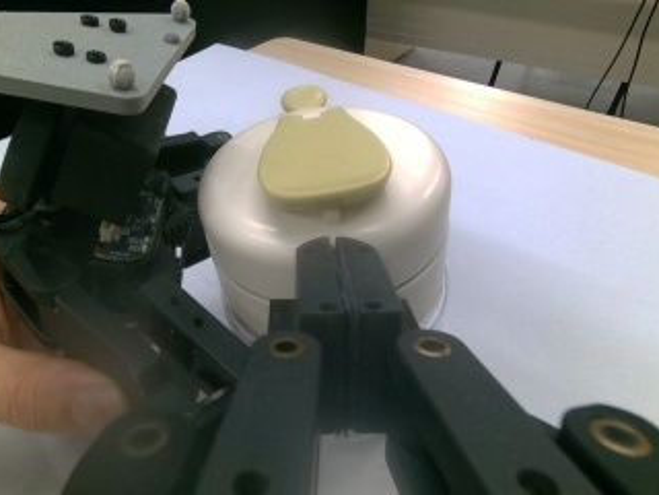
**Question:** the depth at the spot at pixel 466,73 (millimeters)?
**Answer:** It's 1868 millimeters away.

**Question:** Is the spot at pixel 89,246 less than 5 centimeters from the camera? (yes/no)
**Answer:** no

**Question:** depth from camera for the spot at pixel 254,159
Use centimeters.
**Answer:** Estimated at 13.2 centimeters.

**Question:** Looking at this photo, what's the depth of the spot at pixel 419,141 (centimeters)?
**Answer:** Depth: 13.1 centimeters.

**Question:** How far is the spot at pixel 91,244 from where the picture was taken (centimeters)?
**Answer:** 11.9 centimeters from the camera.

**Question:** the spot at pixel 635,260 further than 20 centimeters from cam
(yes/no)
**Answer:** yes

